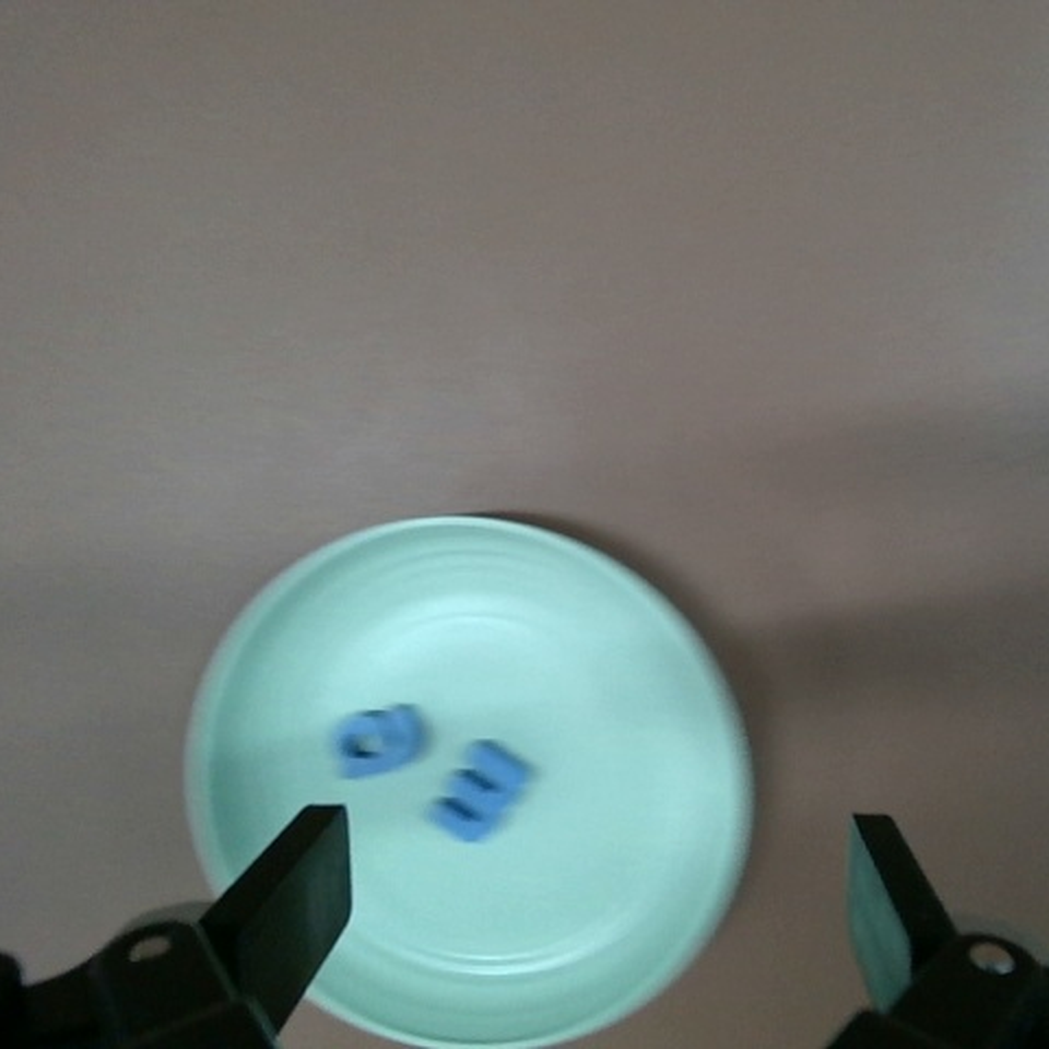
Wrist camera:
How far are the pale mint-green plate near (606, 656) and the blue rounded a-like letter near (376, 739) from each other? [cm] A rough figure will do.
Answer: 9 cm
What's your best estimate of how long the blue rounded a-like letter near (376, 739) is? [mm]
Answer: 34 mm
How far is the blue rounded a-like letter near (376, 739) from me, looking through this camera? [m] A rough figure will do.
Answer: 0.32 m
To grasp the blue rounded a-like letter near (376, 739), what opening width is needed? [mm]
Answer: 24 mm
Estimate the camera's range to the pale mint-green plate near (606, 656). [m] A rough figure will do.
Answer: 0.31 m
